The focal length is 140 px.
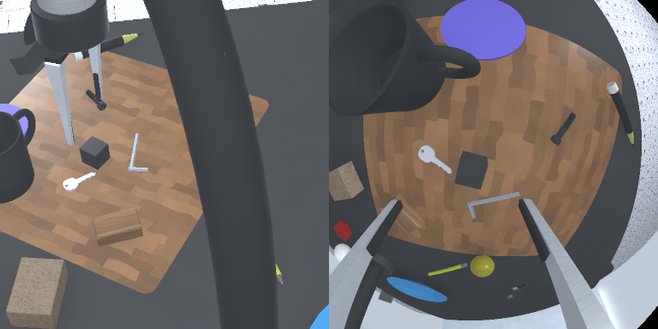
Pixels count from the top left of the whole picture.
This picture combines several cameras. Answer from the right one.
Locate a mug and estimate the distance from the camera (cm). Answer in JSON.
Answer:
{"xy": [382, 61], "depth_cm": 9.2}

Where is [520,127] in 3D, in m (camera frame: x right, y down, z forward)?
(0.029, -0.038, 0.145)

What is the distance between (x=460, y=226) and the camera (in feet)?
0.611

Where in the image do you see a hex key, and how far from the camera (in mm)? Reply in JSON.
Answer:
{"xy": [488, 201], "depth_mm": 167}

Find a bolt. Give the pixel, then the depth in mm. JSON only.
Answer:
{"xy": [563, 129], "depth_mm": 140}

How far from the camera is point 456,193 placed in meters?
0.167

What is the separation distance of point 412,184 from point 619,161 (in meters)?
0.309

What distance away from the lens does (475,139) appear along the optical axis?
146 millimetres

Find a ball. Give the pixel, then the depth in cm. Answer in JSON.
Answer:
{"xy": [482, 266], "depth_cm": 18.3}

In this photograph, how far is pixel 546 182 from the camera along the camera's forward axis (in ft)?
0.561

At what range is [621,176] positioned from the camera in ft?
0.609

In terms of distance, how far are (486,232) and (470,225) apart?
2.6cm

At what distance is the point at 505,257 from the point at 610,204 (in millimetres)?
220

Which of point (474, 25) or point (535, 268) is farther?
point (535, 268)

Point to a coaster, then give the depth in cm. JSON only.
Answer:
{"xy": [483, 28], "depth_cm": 10.0}

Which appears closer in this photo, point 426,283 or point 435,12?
point 435,12

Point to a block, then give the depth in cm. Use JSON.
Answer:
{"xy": [471, 170], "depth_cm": 12.9}

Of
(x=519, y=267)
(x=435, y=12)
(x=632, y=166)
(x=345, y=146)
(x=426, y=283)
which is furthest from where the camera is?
(x=426, y=283)

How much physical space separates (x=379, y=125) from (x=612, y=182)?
13.90 inches

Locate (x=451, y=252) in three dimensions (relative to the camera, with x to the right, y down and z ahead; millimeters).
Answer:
(-69, 156, 210)

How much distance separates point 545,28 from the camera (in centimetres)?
10.6

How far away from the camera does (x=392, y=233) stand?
0.189 meters

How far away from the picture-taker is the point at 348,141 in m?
0.127
